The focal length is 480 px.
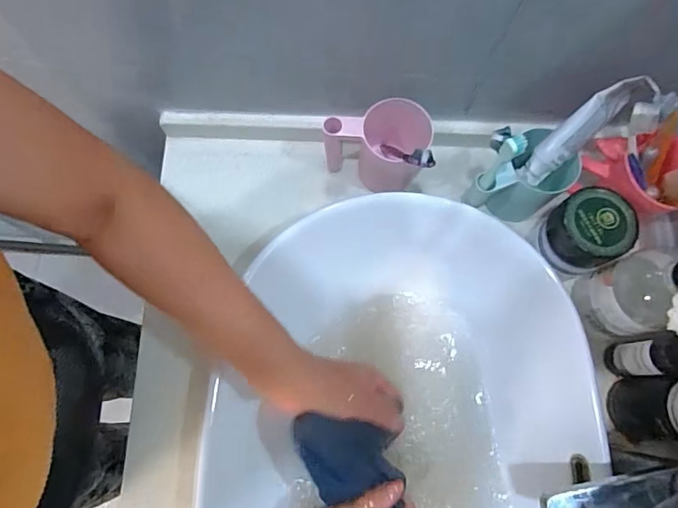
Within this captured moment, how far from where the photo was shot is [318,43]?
0.47m

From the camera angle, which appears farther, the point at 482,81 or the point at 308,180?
the point at 308,180

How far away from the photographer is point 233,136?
0.60 meters

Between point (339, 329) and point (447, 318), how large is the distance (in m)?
0.13

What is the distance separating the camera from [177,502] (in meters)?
0.49

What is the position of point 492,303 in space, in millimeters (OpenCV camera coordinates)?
(174, 56, 540)

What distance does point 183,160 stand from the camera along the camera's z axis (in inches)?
23.56

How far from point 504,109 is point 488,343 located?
0.28m

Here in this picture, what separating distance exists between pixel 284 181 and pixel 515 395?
37.4cm

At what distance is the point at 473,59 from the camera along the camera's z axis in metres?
0.48

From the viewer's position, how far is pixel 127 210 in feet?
1.11

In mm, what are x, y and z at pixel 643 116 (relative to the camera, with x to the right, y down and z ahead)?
(278, -126, 434)

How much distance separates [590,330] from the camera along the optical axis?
55.1 cm

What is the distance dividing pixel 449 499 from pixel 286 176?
1.385 ft

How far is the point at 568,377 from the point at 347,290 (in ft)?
0.85

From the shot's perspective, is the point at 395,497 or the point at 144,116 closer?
the point at 395,497

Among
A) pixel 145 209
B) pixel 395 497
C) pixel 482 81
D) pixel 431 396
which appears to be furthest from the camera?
pixel 431 396

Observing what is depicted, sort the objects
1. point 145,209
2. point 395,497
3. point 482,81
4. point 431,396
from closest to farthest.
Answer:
point 145,209, point 395,497, point 482,81, point 431,396

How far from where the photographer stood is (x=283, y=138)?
0.61 metres

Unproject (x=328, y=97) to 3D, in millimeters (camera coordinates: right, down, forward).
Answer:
(-12, -179, 545)

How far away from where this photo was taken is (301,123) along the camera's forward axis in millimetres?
582

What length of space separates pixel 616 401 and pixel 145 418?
0.51m

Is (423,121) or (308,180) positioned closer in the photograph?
(423,121)
